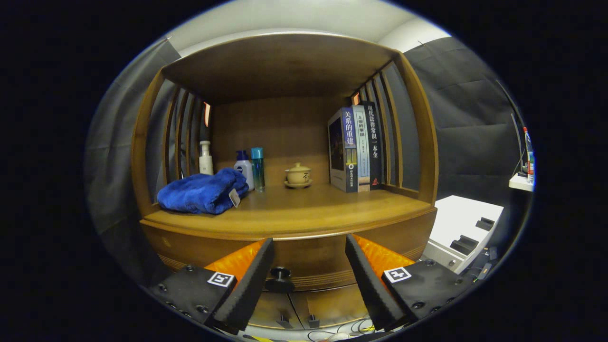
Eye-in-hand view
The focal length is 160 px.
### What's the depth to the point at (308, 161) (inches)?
22.0 inches.

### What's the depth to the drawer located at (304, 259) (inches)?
6.9 inches.

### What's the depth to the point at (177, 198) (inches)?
8.6 inches.

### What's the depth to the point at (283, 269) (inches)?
6.7 inches.

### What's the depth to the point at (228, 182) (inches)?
11.7 inches.

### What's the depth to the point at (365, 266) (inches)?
3.3 inches.

